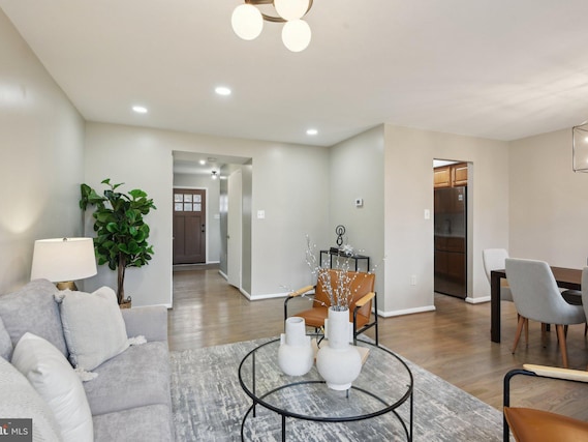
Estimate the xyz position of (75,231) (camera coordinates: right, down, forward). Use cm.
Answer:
(-247, 12, 352)

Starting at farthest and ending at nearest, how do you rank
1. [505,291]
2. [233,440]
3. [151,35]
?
[505,291], [151,35], [233,440]

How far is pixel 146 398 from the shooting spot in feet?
4.65

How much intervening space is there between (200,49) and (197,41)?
96 millimetres

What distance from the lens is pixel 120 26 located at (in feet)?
6.58

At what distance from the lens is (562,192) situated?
4258mm

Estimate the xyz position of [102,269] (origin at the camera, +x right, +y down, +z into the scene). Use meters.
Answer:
(-2.44, 0.62, 3.96)

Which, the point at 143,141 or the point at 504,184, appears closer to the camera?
the point at 143,141

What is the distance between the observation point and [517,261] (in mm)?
2775

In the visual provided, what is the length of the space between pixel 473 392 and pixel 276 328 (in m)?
1.96

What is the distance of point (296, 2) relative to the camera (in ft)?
4.63

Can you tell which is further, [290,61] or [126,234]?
[126,234]

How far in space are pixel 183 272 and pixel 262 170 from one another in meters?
3.76

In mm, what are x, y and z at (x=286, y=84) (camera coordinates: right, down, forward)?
(-67, -1243, 2851)

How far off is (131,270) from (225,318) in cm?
140

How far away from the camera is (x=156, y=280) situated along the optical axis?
4.21 metres

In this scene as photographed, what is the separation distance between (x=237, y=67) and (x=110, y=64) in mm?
1009

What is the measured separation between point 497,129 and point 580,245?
6.01 ft

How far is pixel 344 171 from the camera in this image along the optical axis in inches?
191

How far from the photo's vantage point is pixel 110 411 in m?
1.34

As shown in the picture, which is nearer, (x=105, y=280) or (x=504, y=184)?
(x=105, y=280)

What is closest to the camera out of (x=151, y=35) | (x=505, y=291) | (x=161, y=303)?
(x=151, y=35)

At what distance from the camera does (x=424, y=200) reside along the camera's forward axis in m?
4.29
